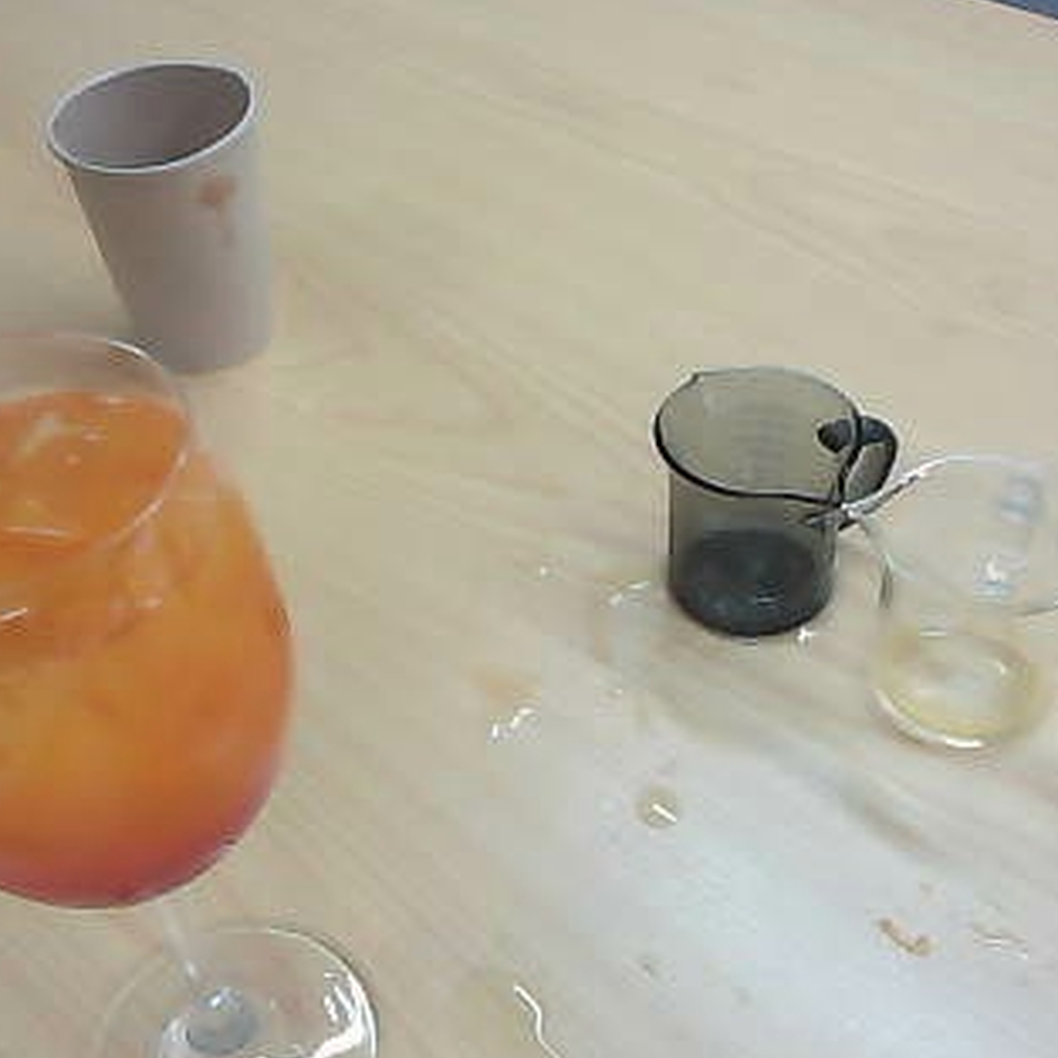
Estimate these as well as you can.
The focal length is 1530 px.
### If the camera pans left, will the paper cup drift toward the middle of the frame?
yes

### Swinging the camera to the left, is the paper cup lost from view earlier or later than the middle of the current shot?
later

